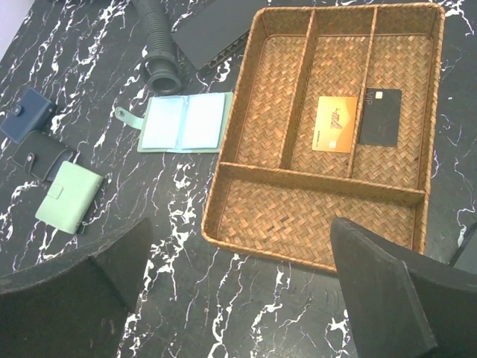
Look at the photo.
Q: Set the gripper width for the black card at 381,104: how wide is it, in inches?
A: 1.8 inches.
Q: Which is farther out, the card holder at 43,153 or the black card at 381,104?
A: The card holder.
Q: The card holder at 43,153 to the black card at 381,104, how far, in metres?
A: 0.569 metres.
